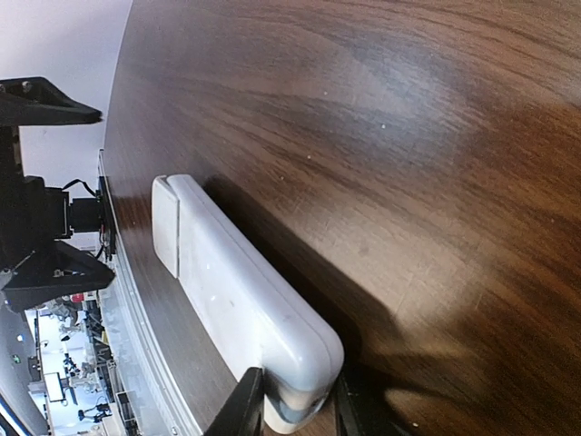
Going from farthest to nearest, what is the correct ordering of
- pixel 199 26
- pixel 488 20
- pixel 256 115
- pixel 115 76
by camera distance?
pixel 115 76
pixel 199 26
pixel 256 115
pixel 488 20

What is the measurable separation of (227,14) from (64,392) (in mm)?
3611

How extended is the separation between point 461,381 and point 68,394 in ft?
11.953

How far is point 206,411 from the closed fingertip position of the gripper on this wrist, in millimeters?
155

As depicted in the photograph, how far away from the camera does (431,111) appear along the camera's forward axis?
0.227 ft

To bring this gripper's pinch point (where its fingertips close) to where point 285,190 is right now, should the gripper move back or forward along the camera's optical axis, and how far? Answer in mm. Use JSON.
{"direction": "forward", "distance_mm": 21}

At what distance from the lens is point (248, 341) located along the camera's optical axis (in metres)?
0.096

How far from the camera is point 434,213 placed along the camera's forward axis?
7.1 centimetres

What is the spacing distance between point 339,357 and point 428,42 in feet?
0.293

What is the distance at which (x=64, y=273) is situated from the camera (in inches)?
6.54

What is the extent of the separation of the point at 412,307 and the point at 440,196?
0.099 feet

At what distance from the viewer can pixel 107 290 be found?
584 millimetres

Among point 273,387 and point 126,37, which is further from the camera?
point 126,37

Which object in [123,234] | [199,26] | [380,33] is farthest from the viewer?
[123,234]

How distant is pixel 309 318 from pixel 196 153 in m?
0.125

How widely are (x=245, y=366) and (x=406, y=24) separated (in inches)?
4.83

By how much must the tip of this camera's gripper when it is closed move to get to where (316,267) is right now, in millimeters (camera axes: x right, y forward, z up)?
(6, 10, 37)

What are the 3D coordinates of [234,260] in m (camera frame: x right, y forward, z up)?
(-0.021, 0.103, -0.015)

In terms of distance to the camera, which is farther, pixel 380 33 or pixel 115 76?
pixel 115 76

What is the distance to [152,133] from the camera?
0.248 meters

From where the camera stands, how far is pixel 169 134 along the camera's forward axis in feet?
0.687

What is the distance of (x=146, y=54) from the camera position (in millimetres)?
284

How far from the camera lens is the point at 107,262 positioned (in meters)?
0.499

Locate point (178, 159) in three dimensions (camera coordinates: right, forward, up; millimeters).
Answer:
(-78, 196, 38)

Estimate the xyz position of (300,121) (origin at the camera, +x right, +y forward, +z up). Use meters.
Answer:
(0.002, 0.105, 0.033)

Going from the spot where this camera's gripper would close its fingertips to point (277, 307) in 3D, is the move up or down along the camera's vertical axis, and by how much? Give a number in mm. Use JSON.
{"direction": "up", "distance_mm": 28}

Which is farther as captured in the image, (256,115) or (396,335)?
(256,115)
